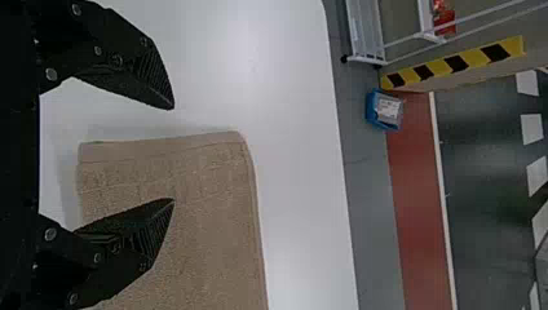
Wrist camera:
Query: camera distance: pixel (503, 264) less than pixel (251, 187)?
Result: Nope
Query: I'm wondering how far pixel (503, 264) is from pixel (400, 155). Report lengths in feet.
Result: As the crow flies, pixel (400, 155) to pixel (503, 264) is 10.0 ft.
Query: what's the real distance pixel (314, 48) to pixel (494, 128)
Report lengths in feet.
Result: Between pixel (314, 48) and pixel (494, 128), the distance is 15.1 ft.
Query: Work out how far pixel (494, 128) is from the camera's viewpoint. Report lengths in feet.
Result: The picture puts pixel (494, 128) at a depth of 12.8 ft.
